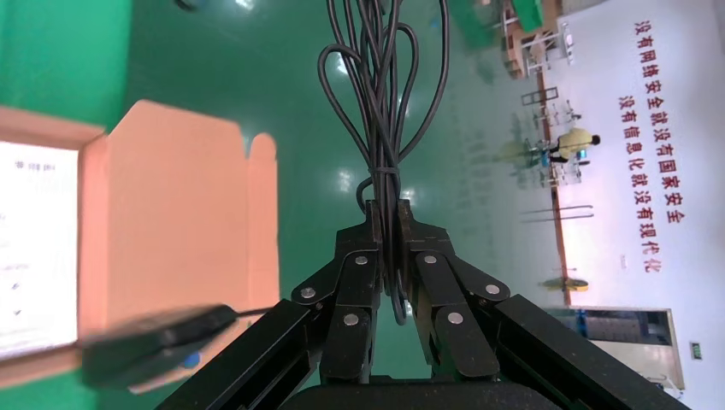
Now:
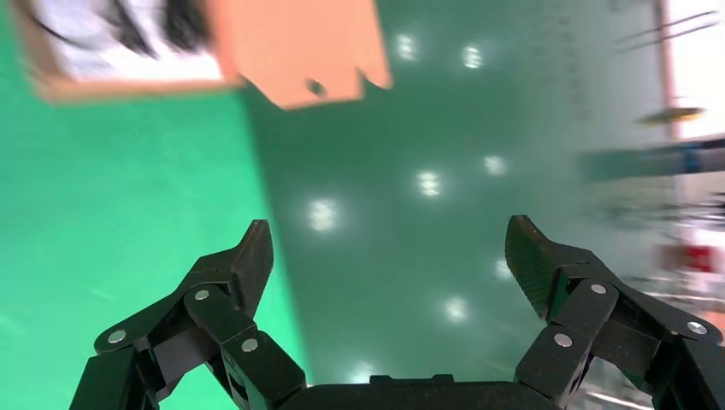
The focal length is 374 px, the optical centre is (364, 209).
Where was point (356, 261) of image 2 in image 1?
out of view
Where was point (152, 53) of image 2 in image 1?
out of view
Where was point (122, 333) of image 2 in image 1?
on the gripper
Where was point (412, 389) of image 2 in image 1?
on the gripper
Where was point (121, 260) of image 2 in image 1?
out of view
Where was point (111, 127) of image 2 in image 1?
out of view
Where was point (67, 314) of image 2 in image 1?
out of view
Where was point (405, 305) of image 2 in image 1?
out of view
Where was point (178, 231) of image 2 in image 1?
out of view
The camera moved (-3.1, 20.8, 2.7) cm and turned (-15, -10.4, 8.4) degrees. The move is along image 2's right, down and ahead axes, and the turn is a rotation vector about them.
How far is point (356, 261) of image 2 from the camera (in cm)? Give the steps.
In image 1: out of view, so can't triangulate
Depth ≈ 57.8 cm
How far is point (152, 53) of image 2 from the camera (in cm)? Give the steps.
In image 1: out of view, so can't triangulate
Depth ≈ 39.7 cm
